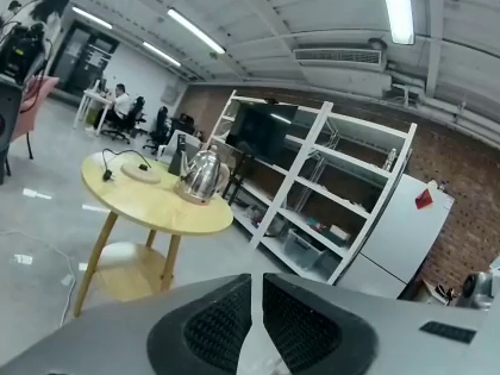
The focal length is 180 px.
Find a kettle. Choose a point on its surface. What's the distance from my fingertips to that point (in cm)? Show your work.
Where the fingertips would meet: pixel (268, 268), depth ≈ 11.0 cm
Kettle: pixel (205, 175), depth ≈ 65.2 cm
Forward = object depth - fingertip depth = 65.2 - 11.0 = 54.2 cm
Right of the fingertips ≈ -19.5 cm
Down from the fingertips ≈ -8.9 cm
Straight-line distance = √(forward² + right² + down²) = √(54.2² + (-19.5)² + (-8.9)²) = 58.3 cm
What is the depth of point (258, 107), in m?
2.338
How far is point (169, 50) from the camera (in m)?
4.225
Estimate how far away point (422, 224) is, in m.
1.203
